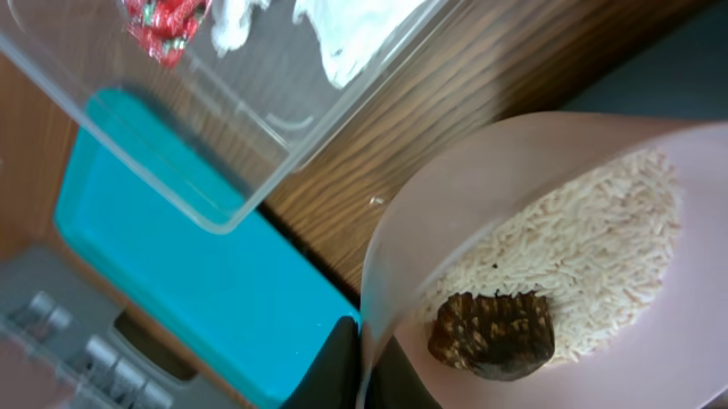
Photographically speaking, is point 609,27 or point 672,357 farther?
point 609,27

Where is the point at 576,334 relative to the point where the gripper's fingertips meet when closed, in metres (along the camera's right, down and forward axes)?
(0.078, 0.013, 0.038)

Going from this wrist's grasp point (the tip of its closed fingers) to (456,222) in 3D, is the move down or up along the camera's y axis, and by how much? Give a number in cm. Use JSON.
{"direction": "up", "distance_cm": 3.1}

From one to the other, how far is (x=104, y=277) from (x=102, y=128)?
427 mm

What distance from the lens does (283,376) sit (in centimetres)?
50.1

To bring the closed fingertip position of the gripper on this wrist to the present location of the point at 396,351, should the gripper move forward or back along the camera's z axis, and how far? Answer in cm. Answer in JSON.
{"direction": "back", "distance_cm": 2.1}

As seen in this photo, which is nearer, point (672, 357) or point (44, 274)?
point (672, 357)

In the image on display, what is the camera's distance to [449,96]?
9.38 inches

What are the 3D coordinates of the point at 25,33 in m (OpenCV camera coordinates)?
(-0.192, -0.097, 0.210)

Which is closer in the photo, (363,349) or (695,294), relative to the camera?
(363,349)

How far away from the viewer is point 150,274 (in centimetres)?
48.6

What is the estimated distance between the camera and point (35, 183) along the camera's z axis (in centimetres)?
47.4

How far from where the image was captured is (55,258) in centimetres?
55.7

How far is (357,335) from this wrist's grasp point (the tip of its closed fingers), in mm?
5

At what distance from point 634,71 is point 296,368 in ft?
1.523

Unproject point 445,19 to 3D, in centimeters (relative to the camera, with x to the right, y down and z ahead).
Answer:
(5.0, -10.8, 21.6)

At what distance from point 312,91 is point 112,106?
0.711ft

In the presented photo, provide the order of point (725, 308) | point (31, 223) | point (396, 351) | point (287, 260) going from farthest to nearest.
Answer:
point (31, 223)
point (287, 260)
point (725, 308)
point (396, 351)

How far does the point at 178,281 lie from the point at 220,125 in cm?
25.5

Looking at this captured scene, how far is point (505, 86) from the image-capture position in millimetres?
224

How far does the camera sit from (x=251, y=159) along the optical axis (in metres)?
0.323

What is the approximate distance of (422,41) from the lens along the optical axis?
0.742 ft

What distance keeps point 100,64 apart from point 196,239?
0.192m

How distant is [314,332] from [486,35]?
1.137 ft

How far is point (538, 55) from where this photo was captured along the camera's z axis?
0.688 feet

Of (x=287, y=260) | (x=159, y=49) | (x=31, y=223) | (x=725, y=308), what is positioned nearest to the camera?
(x=725, y=308)

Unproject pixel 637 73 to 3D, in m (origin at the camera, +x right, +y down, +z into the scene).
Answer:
(0.147, -0.069, 0.193)
